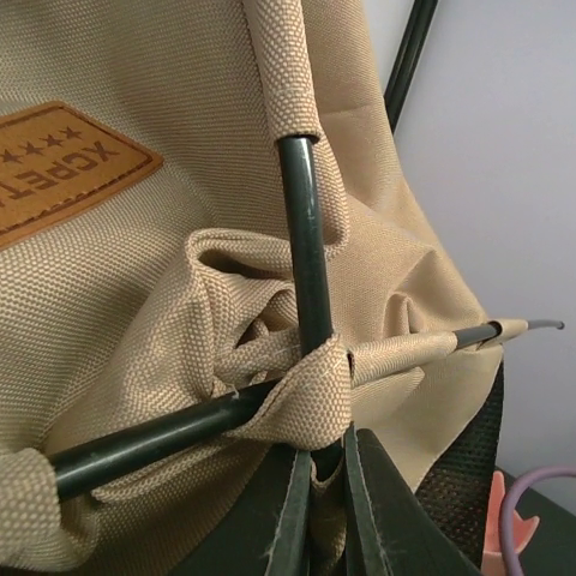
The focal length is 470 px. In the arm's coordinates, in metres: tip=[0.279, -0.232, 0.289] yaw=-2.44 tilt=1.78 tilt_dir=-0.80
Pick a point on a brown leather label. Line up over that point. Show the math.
Brown leather label: at (22, 180)
Spot straight below the gripper: (326, 454)
Gap right in the picture ≈ -0.080 m
Gap up in the picture ≈ 0.018 m
Picture right, in the arm's axes = (cos(yaw), sin(yaw)) = (cos(-2.44), sin(-2.44)) = (-0.764, -0.645)
Picture up, in the arm's axes = (-sin(yaw), cos(yaw)) = (0.645, -0.764)
Move = gap right · picture right + gap up · picture up = -0.080 · (-0.764, -0.645) + 0.018 · (0.645, -0.764) = (0.073, 0.038) m
Target = tip + move = (0.279, -0.232) + (0.073, 0.038) = (0.352, -0.194) m
Distance to move = √(0.073² + 0.038²) = 0.082 m
Already lined up (within 0.02 m)? 0.082 ≥ 0.02, so no
